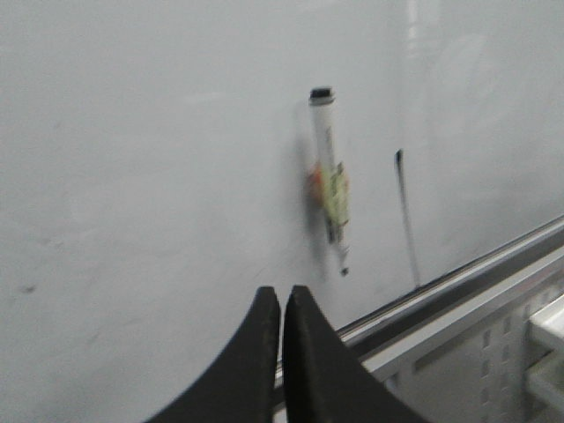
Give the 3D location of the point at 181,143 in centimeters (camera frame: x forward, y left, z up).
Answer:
(24.3, 5.6, 2.8)

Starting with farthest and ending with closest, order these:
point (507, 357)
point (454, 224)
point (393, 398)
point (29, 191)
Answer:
point (507, 357)
point (454, 224)
point (29, 191)
point (393, 398)

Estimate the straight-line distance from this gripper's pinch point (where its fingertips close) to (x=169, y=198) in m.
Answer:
0.147

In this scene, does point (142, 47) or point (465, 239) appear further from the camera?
point (465, 239)

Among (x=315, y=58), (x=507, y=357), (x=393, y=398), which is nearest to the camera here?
(x=393, y=398)

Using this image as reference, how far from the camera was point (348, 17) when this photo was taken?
0.933 feet

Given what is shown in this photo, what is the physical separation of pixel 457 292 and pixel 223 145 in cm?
29.4

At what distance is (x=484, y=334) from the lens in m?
0.482

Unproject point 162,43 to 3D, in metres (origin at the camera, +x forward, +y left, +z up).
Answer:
(0.226, 0.062, 0.078)

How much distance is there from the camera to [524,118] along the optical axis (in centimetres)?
41.8

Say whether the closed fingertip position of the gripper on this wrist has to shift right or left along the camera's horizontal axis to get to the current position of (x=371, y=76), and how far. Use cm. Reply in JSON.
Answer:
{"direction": "right", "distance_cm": 6.2}

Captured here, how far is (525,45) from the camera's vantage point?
39.4 centimetres

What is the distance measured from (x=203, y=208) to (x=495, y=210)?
305mm

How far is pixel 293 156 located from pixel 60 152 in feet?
0.444

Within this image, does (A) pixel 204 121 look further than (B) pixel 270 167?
No

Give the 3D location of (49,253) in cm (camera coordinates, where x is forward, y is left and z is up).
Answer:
(21.9, 11.7, -3.0)

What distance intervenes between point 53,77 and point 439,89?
27.1 centimetres

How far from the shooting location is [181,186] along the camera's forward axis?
248mm

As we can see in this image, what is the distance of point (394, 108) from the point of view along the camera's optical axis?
0.323 m

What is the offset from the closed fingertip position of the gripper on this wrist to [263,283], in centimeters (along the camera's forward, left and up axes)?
(17.8, 1.2, -2.8)

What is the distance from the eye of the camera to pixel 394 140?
330 mm

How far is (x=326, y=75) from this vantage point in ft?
0.934

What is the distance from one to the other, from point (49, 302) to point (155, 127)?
0.105 metres

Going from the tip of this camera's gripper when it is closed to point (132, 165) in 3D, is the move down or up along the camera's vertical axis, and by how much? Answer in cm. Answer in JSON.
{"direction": "up", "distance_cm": 4.8}

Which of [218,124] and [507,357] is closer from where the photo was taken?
[218,124]

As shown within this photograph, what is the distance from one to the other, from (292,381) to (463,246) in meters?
0.363

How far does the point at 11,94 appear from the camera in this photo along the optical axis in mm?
197
